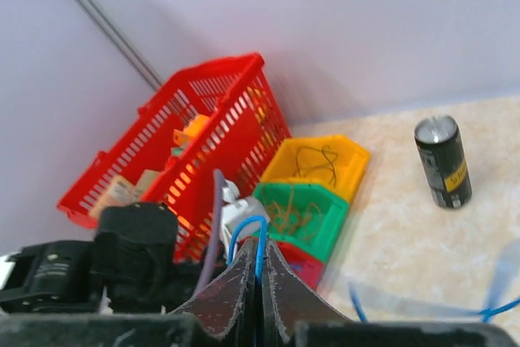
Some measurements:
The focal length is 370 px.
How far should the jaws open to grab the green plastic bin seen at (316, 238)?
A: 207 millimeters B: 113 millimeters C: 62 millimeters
B
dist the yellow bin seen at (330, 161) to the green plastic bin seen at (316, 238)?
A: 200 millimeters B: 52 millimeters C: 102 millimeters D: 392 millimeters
A
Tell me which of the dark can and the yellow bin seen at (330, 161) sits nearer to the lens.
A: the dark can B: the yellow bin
A
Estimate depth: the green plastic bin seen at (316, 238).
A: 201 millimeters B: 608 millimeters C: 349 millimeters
B
